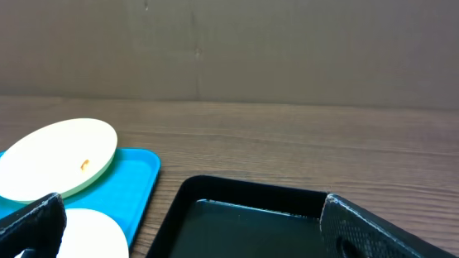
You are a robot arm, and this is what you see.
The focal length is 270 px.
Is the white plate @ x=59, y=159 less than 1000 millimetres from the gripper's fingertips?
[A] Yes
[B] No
[A] Yes

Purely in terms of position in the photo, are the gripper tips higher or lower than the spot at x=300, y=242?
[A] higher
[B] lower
[A] higher

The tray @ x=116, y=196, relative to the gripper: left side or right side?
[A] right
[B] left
[B] left

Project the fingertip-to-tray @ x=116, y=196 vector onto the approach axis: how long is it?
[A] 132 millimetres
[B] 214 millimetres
[B] 214 millimetres

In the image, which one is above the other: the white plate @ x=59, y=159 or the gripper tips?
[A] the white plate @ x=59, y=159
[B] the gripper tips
[A] the white plate @ x=59, y=159

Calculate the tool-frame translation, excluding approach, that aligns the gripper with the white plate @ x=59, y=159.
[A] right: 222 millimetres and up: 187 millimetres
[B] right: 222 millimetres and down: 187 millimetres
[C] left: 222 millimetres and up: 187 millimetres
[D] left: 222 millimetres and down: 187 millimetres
[D] left: 222 millimetres and down: 187 millimetres

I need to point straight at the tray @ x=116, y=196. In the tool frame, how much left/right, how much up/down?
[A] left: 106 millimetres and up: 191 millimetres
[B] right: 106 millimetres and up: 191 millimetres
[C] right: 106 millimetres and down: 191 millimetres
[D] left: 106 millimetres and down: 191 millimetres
[D] left: 106 millimetres and down: 191 millimetres

